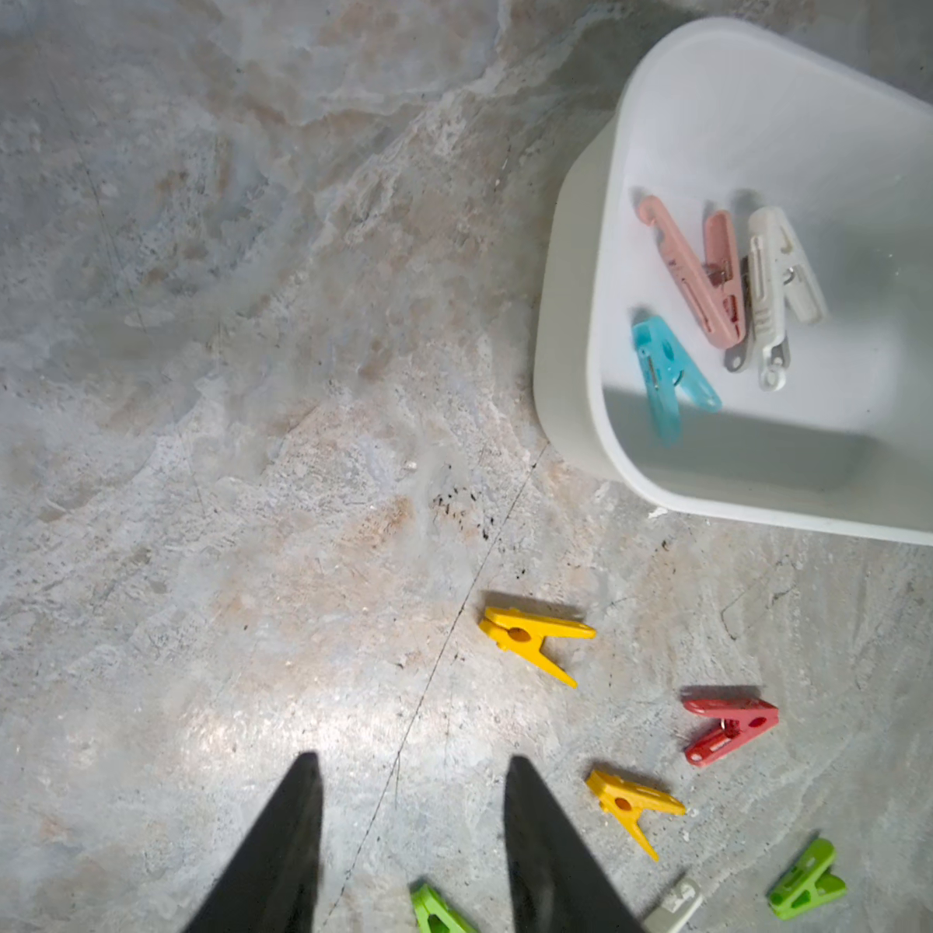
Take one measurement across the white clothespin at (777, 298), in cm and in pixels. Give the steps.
Actual size ≈ 3.6 cm
Endpoints: (750, 299), (823, 297)
Size in the image = √((823 - 750)² + (299 - 297)²) = 73 px
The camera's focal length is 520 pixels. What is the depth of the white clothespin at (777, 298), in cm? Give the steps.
Depth = focal length · actual size / size in the image = 520 · 3.6 / 73 = 25.6 cm
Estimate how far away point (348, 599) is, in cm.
22.9
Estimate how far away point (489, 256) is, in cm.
23.5
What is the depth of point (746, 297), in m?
0.263
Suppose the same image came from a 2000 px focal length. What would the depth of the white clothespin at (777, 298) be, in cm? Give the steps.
Depth = focal length · actual size / size in the image = 2000 · 3.6 / 73 = 98.6 cm
